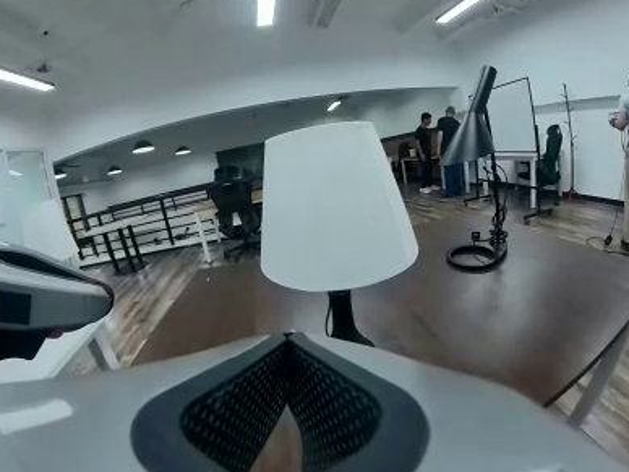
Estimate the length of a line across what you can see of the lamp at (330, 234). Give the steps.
Real size ≈ 17.4 cm
Edge pixels: (261, 234), (414, 234)
Apparent size = 414 − 261 = 153 px
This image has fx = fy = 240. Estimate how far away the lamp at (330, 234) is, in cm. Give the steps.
Distance = focal length × real size ÷ apparent size = 240 × 17.4 ÷ 153 = 27.3 cm
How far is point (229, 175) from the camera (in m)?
2.674
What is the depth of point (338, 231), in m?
0.246
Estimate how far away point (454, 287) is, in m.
0.477
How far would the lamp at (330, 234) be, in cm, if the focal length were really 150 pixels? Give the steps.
Distance = focal length × real size ÷ apparent size = 150 × 17.4 ÷ 153 = 17.1 cm
